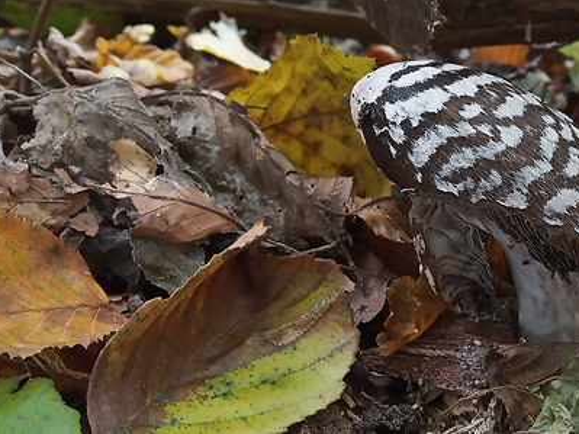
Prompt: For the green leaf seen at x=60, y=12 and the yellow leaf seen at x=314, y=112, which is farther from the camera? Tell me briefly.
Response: I think the green leaf.

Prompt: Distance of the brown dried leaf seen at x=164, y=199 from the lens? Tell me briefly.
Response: 21.7 cm.

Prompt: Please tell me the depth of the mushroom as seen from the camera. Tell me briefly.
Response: About 18.9 cm from the camera.

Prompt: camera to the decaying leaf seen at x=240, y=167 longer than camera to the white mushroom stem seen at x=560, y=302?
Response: yes

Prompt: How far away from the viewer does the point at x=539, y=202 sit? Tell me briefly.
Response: 18.9 cm or so.

